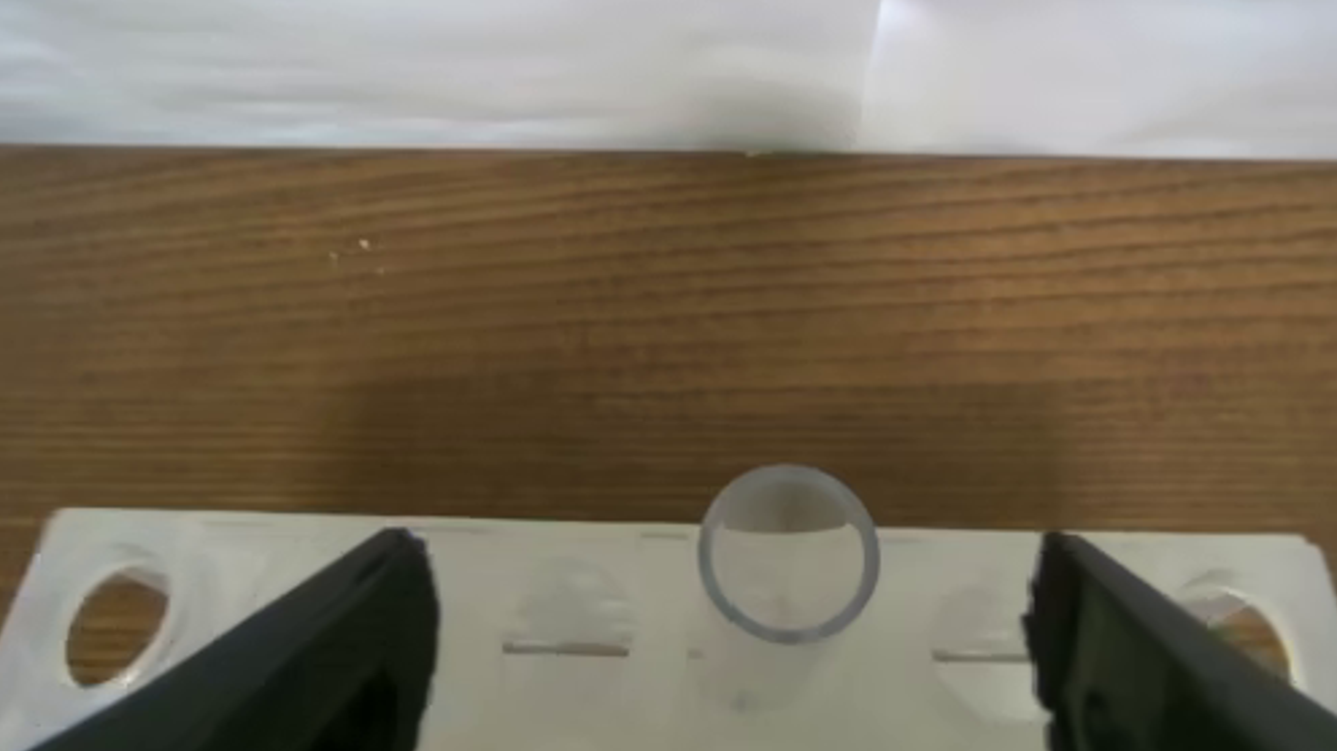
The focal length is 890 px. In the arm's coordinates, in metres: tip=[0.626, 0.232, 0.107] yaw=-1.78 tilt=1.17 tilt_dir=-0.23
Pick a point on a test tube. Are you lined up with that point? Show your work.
Test tube: pixel (790, 557)
Where the gripper would land, going straight down: (742, 629)
Gap right in the image ≈ 0.006 m
Gap up in the image ≈ 0.010 m
Image right, in the arm's axes = (cos(yaw), sin(yaw)) = (cos(-1.78), sin(-1.78)) = (-0.208, -0.978)
Image up, in the arm's axes = (-sin(yaw), cos(yaw)) = (0.978, -0.208)
Move = gap right × image right + gap up × image up = 0.006 × (-0.208, -0.978) + 0.010 × (0.978, -0.208) = (0.009, -0.008) m
Target = tip + move = (0.626, 0.232) + (0.009, -0.008) = (0.635, 0.224) m
Distance to move = √(0.009² + (-0.008)²) = 0.012 m
Lined up (within 0.02 m)? 0.012 < 0.02, so yes
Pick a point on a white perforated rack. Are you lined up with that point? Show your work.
White perforated rack: pixel (579, 709)
Where the gripper would land, going straight down: (742, 629)
Gap right in the image ≈ -0.021 m
Gap up in the image ≈ -0.011 m
Image right, in the arm's axes = (cos(yaw), sin(yaw)) = (cos(-1.78), sin(-1.78)) = (-0.208, -0.978)
Image up, in the arm's axes = (-sin(yaw), cos(yaw)) = (0.978, -0.208)
Move = gap right × image right + gap up × image up = -0.021 × (-0.208, -0.978) + (-0.011) × (0.978, -0.208) = (-0.006, 0.023) m
Target = tip + move = (0.626, 0.232) + (-0.006, 0.023) = (0.620, 0.255) m
Distance to move = √((-0.006)² + 0.023²) = 0.024 m
Lined up (within 0.02 m)? 0.024 ≥ 0.02, so no
